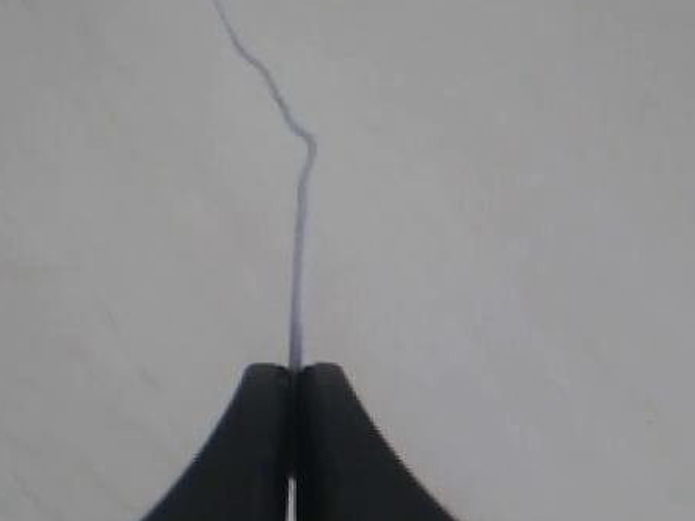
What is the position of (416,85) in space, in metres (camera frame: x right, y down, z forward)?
(0.026, -0.066, 0.290)

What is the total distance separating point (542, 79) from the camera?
0.30 m

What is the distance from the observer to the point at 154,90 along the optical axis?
27.7cm

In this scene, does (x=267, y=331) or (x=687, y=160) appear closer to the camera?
(x=267, y=331)

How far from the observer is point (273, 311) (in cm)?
27.4

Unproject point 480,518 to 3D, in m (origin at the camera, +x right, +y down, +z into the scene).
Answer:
(0.045, 0.087, 0.275)

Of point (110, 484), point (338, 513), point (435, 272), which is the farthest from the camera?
point (435, 272)

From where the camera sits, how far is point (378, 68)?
0.947ft

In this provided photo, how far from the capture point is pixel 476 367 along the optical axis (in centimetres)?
28.1

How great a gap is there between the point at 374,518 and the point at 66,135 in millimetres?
230

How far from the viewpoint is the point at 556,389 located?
11.16 inches

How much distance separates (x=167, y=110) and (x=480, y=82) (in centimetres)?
11.8

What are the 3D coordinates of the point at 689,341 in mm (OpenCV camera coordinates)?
(122, 28, 291)

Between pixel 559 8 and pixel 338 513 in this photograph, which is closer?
pixel 338 513

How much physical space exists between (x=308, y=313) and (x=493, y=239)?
0.07m

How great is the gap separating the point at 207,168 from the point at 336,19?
75 mm

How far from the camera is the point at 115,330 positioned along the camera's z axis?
26.7 centimetres

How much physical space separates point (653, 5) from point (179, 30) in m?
0.18

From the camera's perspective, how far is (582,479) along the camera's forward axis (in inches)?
11.05

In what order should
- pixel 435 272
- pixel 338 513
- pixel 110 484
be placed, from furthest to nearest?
1. pixel 435 272
2. pixel 110 484
3. pixel 338 513

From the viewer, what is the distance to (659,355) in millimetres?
289

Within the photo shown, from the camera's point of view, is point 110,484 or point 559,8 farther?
point 559,8

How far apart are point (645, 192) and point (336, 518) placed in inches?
9.82
